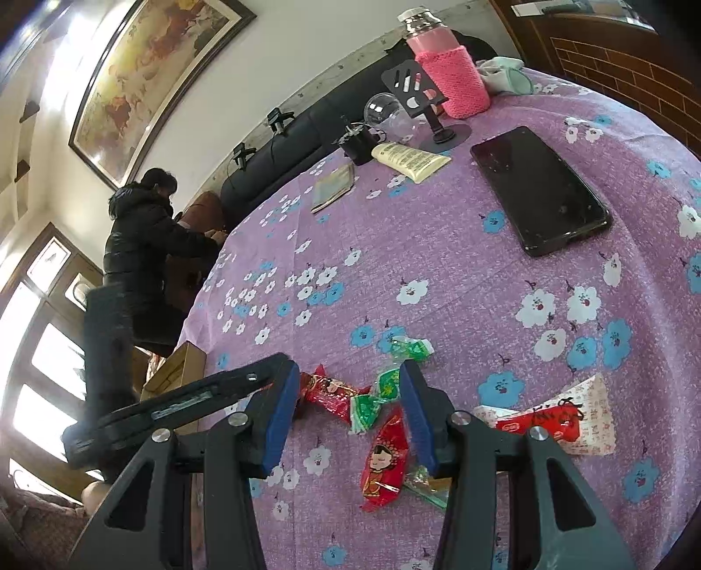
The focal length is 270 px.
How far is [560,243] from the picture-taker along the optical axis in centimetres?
13.4

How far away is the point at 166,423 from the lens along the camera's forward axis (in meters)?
0.098

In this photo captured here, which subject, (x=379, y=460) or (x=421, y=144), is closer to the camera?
(x=379, y=460)

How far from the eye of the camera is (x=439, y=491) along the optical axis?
0.328 feet

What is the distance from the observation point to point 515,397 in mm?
115

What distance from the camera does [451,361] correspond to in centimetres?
15.2

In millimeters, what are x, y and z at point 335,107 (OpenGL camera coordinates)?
(-73, 962, -1129)

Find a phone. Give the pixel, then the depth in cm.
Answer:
[538, 187], 15.9 cm

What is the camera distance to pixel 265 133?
1.407 metres

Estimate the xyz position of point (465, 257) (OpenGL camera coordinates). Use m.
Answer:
(0.086, 0.029, -0.188)

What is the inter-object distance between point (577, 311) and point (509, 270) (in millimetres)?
57

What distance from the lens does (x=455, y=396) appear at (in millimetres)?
138

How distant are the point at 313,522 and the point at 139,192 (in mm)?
1335

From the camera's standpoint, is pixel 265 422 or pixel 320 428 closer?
pixel 265 422

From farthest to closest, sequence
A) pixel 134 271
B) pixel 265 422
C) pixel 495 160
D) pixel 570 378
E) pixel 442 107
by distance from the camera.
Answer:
pixel 134 271 → pixel 442 107 → pixel 495 160 → pixel 570 378 → pixel 265 422

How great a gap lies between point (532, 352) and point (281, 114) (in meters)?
1.629

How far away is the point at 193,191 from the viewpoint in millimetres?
1724

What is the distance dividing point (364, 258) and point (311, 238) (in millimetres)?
125
